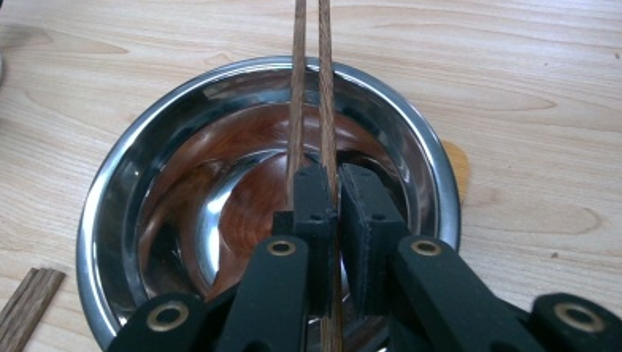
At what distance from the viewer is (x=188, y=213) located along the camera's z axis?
158 mm

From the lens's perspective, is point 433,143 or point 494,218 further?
point 494,218

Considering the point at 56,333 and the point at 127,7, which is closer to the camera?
the point at 56,333

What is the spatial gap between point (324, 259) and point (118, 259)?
0.09 m

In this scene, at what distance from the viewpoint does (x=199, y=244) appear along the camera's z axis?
6.13 inches

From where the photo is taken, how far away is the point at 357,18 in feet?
0.77

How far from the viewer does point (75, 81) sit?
0.23m

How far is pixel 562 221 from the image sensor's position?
0.16 metres

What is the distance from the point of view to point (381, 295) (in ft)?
0.26

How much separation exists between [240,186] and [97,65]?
0.17 metres

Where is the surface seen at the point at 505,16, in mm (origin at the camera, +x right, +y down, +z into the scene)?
(124, -102, 221)

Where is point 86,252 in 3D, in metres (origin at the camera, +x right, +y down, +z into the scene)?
(-0.079, 0.027, 0.119)

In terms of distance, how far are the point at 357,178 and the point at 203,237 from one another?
3.64 inches

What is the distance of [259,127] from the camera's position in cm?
16.6

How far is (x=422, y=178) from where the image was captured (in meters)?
0.12

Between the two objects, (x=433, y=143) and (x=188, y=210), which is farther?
(x=188, y=210)

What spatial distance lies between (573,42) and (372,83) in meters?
0.15

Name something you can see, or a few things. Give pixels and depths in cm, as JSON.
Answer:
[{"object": "steel bowl", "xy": [116, 219], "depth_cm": 13.1}]
